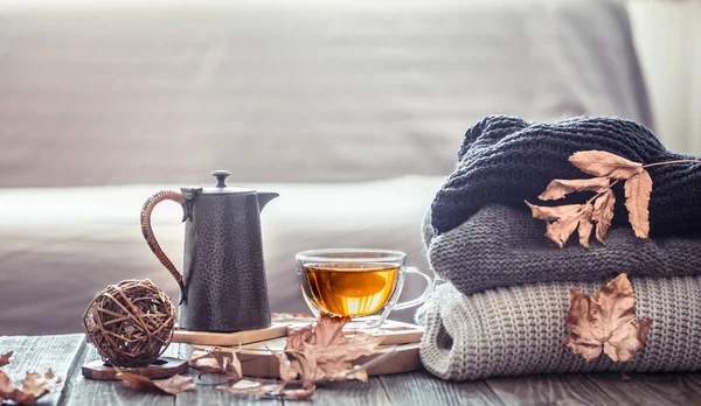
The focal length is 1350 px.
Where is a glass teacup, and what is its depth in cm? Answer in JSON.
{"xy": [356, 284], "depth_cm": 129.2}
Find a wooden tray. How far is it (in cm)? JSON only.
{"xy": [384, 354], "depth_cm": 126.0}
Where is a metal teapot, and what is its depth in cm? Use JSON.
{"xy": [217, 256], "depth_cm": 132.2}
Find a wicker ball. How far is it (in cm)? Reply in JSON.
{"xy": [130, 323], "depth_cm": 121.6}
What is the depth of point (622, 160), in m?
1.258
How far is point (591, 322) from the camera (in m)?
1.230
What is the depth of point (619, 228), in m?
1.281
